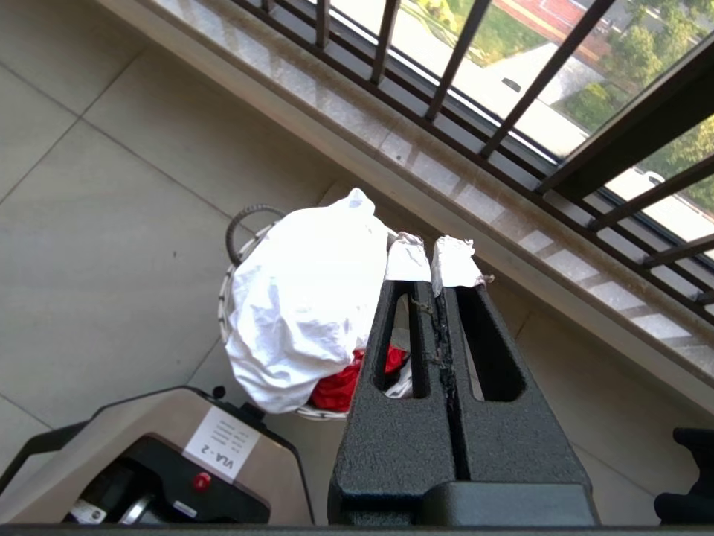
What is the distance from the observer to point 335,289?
2.384 ft

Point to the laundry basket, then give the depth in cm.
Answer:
[291, 308], 70.7 cm

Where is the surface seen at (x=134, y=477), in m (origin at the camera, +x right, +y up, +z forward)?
(-0.367, -0.348, 0.811)

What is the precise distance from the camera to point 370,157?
2.762 feet

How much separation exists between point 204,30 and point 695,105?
75.5 cm

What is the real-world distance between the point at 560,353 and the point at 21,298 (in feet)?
3.715

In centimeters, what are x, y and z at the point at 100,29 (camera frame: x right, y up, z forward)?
(-56.1, 52.5, 108.4)

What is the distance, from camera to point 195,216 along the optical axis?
102.8 centimetres

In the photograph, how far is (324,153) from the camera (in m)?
0.965

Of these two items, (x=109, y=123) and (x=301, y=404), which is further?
(x=109, y=123)

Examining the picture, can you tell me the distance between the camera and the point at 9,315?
100.0 centimetres

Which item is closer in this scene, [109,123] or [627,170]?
[627,170]

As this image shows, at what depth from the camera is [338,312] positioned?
71.4cm

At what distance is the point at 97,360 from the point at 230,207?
1.340ft

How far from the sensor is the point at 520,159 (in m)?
0.758

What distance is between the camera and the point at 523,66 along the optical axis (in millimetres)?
622

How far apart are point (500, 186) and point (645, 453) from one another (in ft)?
2.167
